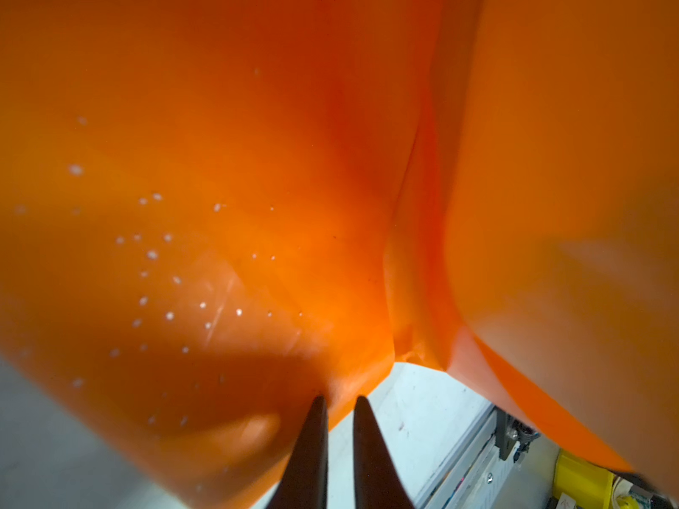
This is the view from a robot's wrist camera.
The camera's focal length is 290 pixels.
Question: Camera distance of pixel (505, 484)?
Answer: approximately 34.9 cm

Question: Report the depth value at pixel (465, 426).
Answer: approximately 24.9 cm

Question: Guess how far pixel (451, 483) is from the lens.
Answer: approximately 24.3 cm

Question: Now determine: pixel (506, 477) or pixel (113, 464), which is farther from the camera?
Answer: pixel (506, 477)

